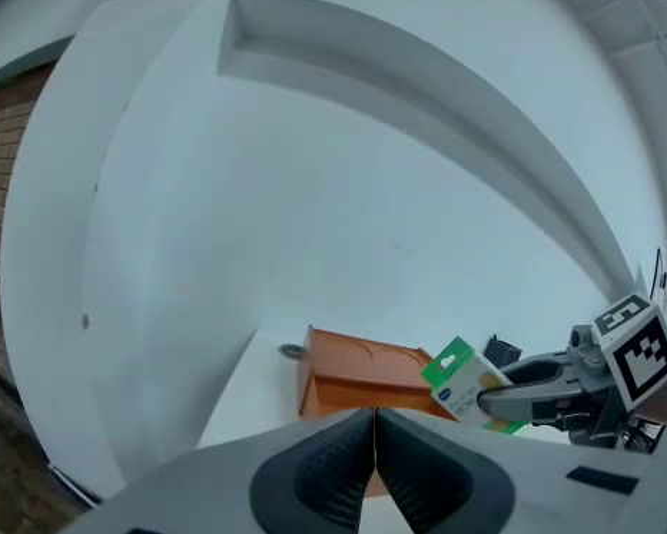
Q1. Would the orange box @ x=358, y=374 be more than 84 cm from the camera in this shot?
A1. no

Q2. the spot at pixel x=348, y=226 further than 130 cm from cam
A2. no

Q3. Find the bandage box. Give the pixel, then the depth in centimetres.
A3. x=460, y=378, 17.7 cm

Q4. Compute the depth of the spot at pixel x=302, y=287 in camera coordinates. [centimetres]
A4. 63.7 cm

